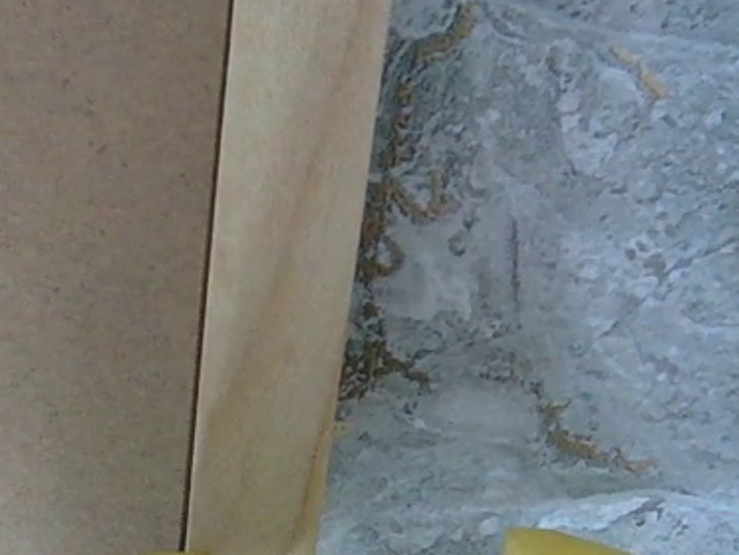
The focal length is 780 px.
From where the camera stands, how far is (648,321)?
0.326 feet

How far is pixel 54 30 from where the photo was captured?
0.283 ft

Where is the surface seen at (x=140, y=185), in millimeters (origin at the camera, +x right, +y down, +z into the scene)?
(-27, -11, 91)

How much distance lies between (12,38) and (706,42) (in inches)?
3.14

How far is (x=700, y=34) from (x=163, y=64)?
0.203 ft

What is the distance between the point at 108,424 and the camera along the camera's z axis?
0.098m

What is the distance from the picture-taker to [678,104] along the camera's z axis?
0.304 feet

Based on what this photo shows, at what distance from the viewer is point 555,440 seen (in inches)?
4.06

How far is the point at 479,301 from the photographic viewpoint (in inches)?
3.86

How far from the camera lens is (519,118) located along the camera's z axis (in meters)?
0.092

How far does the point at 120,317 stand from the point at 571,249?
0.185ft

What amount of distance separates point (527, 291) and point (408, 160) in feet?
0.073

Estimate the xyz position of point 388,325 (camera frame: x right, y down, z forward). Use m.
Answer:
(0.002, 0.006, 0.099)

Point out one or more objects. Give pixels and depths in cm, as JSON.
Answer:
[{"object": "rail", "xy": [295, 158], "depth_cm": 8.7}]

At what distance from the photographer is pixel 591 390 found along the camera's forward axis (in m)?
0.102
